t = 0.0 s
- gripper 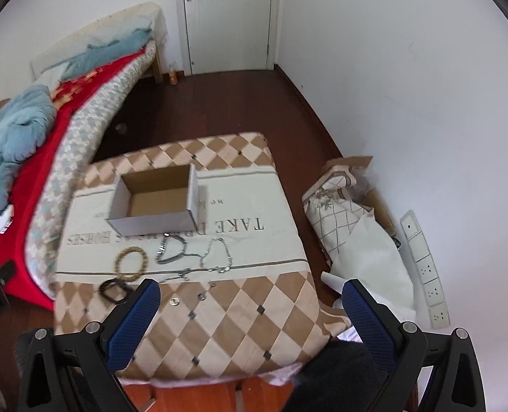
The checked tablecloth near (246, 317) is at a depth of 33.5cm.
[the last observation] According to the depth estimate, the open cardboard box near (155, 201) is 46.1cm from the camera.
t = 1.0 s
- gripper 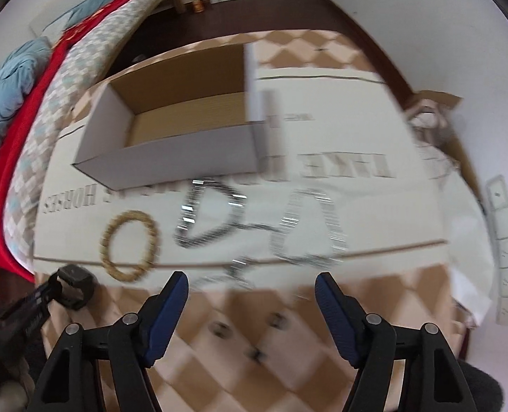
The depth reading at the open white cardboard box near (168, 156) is 16.7cm.
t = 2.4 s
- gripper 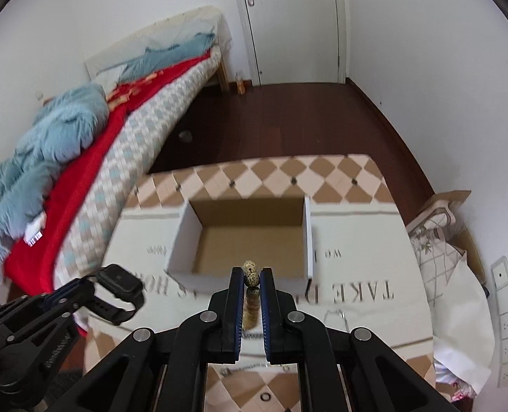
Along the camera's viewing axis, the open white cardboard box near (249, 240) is 34.1cm out.
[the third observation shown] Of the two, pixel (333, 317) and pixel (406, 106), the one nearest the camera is pixel (333, 317).
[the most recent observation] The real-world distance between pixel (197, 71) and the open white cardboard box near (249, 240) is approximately 120.1cm.
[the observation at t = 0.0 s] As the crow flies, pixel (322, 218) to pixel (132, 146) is 124.8cm.
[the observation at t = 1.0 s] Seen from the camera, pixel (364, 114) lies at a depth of 21.7cm.
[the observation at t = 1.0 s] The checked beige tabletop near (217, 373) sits 15.0cm from the camera.
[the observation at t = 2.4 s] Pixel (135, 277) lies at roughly 15.8cm from the camera.
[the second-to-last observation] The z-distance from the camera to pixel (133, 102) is 22.8cm.
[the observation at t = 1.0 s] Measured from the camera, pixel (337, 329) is 7.4cm away.
